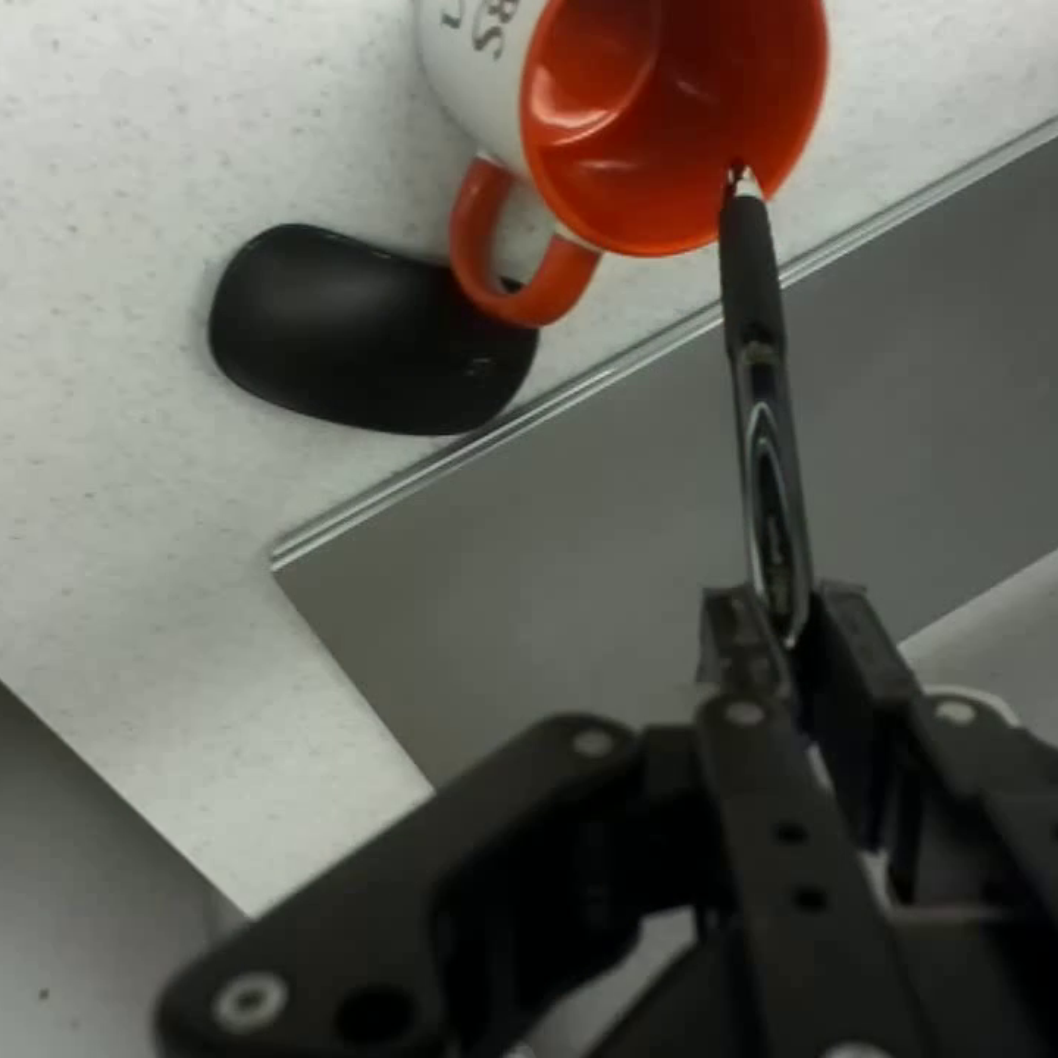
(1) Is the black mouse's width under 10 centimetres?
A) No
B) Yes
Solution: B)
(2) How long does the black mouse measure from end to end?
A) 18 centimetres
B) 4 centimetres
C) 11 centimetres
D) 6 centimetres
Solution: C)
